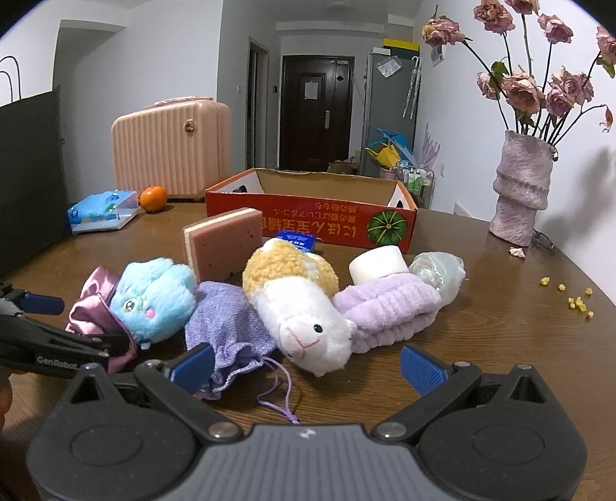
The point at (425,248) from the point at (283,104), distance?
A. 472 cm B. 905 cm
A. 472 cm
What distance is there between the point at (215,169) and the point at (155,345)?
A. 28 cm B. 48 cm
B. 48 cm
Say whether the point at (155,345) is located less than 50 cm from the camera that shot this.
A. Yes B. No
A. Yes
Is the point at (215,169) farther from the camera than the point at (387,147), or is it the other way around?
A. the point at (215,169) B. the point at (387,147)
B. the point at (387,147)
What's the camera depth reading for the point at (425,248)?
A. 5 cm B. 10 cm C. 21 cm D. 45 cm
D. 45 cm
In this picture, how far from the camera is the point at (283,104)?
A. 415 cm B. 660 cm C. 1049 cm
A. 415 cm
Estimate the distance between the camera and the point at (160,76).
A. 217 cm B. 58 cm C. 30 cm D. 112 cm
A. 217 cm
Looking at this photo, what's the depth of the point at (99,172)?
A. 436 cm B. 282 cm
B. 282 cm
